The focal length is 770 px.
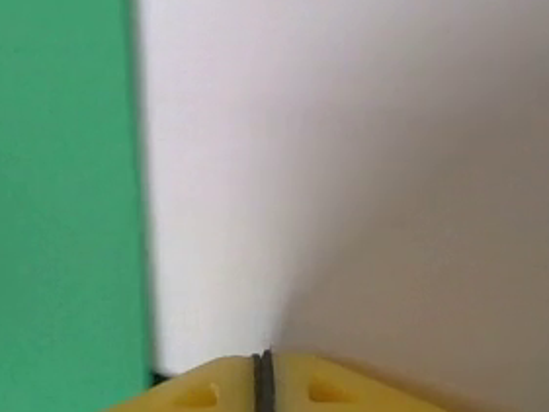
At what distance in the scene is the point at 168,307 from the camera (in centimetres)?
10.9

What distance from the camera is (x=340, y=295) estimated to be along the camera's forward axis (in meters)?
0.092

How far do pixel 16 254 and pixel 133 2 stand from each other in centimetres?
5.0

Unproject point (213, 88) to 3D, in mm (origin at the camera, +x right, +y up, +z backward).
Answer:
(-8, 15, -97)

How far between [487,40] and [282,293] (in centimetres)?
4.0

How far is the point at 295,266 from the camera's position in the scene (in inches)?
3.73

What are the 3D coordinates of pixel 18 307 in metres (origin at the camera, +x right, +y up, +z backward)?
(-0.043, -0.017, -0.131)

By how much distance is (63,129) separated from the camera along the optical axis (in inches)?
4.56

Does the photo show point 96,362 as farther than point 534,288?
Yes

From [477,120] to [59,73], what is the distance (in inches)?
2.57

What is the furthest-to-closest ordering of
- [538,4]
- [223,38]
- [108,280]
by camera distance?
1. [108,280]
2. [223,38]
3. [538,4]

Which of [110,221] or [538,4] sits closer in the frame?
[538,4]

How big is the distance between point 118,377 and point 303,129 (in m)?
0.052

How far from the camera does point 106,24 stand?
0.348ft

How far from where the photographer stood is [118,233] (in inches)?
4.43

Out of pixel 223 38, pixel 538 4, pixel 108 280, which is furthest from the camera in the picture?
pixel 108 280

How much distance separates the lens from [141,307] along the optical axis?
0.112 meters

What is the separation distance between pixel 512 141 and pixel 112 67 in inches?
2.25

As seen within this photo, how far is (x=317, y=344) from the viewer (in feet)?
0.311

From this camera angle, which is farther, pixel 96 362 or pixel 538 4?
pixel 96 362

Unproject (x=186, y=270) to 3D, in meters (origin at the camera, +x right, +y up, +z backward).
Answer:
(-0.012, -0.009, -0.106)

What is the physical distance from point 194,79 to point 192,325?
0.110ft

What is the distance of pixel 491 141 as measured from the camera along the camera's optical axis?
0.253ft
